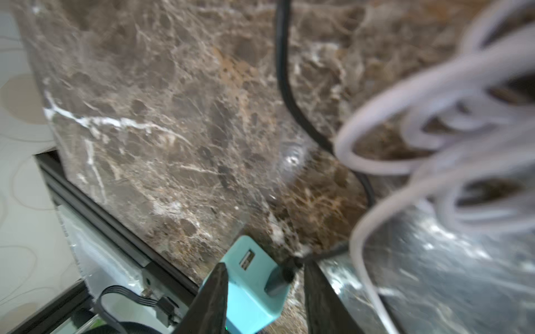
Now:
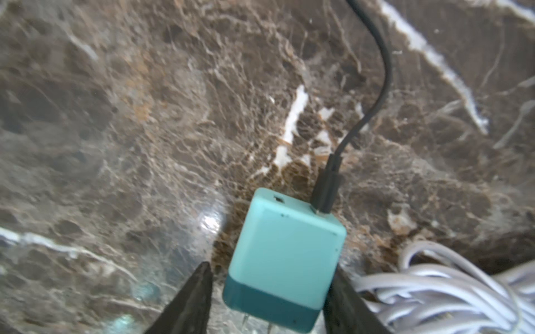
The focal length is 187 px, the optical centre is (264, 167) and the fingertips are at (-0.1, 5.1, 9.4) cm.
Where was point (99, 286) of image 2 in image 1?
[170, 155]
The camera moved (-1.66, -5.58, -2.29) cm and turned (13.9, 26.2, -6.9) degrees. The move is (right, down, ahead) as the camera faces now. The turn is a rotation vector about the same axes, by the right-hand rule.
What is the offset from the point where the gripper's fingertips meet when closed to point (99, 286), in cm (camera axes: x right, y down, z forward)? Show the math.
Match in image 1: (170, 155)
Lens distortion: small, but non-square pixels can throw off triangulation
Depth ≈ 10.6 cm
Right of the camera ≈ -9.4 cm
Down from the camera ≈ 6.3 cm
Offset = (right, down, depth) − fingertips = (-9.4, 6.3, 10.6) − (-0.1, 5.1, 9.4) = (-9.3, 1.2, 1.2) cm
Between the fingers? no
